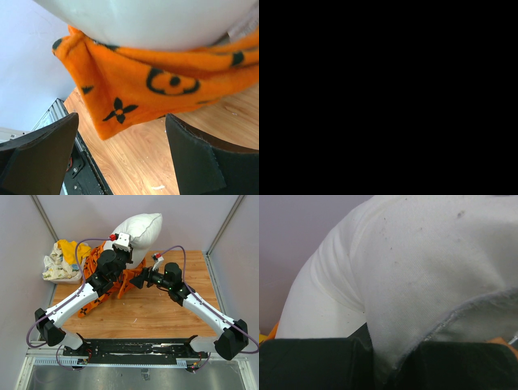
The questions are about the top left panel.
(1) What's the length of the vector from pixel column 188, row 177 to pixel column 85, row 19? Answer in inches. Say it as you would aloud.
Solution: six inches
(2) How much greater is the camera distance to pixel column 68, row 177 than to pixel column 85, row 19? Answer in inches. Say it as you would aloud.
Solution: sixteen inches
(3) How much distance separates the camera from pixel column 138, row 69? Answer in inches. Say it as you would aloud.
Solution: seven inches
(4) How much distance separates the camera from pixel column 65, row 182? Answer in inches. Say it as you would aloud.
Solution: twenty-one inches
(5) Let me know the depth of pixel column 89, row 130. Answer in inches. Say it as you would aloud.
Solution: twenty-three inches
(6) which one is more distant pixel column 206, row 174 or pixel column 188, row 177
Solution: pixel column 188, row 177
